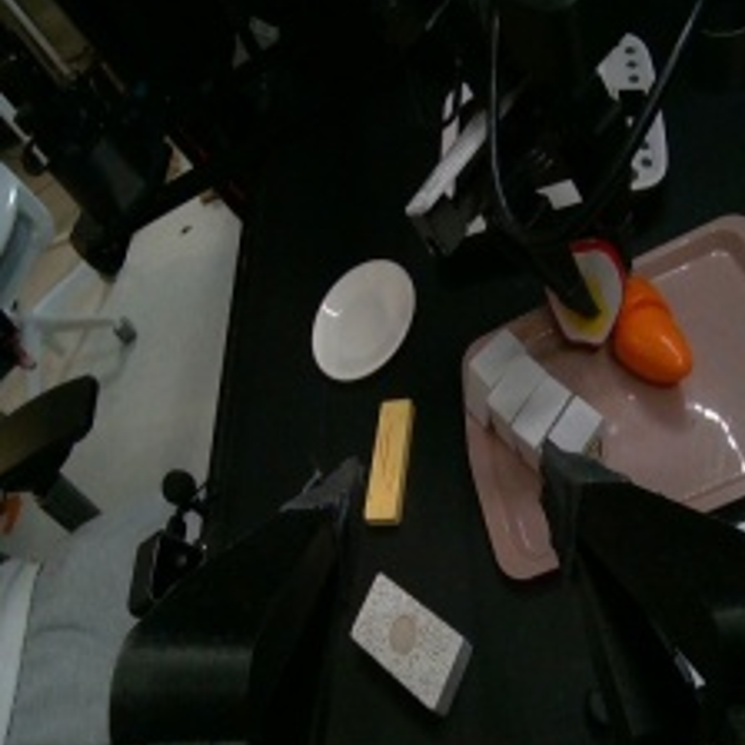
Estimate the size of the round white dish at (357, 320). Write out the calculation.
Physical span ≈ 10.7 cm
Edge pixels: (364, 264), (364, 377)
Span in the image = 377 - 264 = 113 px
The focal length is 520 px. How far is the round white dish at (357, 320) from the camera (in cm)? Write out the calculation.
Depth = focal length × physical span / span in the image = 520 × 10.7 / 113 = 49.2 cm
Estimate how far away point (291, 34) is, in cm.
69.8
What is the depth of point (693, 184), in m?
0.433
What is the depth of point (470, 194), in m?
0.269
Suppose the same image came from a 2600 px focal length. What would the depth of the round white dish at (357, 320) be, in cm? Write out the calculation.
Depth = focal length × physical span / span in the image = 2600 × 10.7 / 113 = 246.2 cm
